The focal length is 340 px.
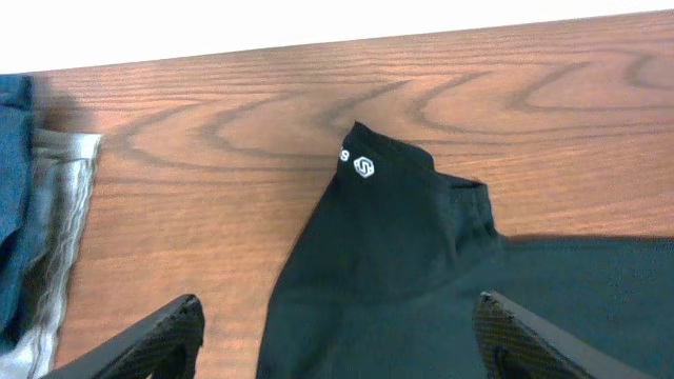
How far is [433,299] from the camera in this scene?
275 millimetres

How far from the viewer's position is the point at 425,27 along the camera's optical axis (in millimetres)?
370

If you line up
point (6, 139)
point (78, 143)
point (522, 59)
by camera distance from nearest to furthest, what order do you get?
point (6, 139) < point (78, 143) < point (522, 59)

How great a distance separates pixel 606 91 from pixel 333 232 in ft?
1.070

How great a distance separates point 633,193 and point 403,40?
0.270m

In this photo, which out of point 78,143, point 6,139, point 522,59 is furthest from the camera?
point 522,59

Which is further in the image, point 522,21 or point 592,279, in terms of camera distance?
point 522,21

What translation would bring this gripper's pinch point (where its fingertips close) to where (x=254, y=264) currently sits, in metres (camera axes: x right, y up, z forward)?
(-0.070, -0.028, 0.187)

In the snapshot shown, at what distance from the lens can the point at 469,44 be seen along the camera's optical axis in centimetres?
37.4

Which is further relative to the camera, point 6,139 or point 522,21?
point 522,21

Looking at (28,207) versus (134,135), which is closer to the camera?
(28,207)

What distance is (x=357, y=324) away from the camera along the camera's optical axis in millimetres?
266

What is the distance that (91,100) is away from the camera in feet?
1.102

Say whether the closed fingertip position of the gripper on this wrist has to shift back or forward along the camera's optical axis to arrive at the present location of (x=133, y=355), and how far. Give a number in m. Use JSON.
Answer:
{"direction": "back", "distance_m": 0.032}

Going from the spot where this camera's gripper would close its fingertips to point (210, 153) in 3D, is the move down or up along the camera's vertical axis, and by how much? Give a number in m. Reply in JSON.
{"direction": "up", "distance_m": 0.068}

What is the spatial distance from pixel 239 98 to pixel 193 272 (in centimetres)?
17.2

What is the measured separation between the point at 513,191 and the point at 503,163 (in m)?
0.028

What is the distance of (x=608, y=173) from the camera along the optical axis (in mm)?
322

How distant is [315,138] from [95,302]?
0.745 ft

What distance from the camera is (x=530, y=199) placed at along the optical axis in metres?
0.310

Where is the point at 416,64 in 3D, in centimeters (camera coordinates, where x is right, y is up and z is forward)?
(8.1, 13.4, 36.3)

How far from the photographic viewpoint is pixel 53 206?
0.279 m

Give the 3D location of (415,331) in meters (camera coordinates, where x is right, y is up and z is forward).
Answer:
(0.059, -0.110, 0.267)

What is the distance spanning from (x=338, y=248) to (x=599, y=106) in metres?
0.308

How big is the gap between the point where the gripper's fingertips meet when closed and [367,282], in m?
0.188

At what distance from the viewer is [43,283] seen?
0.259 meters

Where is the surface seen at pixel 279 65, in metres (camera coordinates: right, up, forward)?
(-0.063, 0.130, 0.357)
